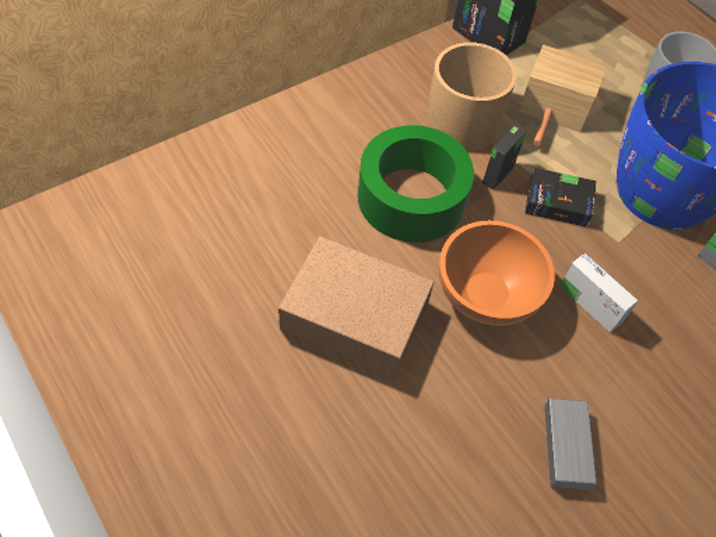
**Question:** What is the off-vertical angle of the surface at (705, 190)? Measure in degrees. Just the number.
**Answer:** 5

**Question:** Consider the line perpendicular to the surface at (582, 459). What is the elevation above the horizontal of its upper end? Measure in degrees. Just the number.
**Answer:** 90

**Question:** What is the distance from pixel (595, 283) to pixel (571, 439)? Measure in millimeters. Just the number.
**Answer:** 145

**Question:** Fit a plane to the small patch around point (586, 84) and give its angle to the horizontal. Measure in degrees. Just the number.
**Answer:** 0

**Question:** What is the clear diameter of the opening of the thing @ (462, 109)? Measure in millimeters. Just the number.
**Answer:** 75

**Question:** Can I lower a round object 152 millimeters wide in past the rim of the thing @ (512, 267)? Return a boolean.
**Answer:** false

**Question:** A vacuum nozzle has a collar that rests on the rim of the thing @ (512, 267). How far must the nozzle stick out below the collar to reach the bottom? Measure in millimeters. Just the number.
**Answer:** 42

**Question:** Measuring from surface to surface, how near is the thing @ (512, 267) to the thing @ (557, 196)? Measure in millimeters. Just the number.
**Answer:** 56

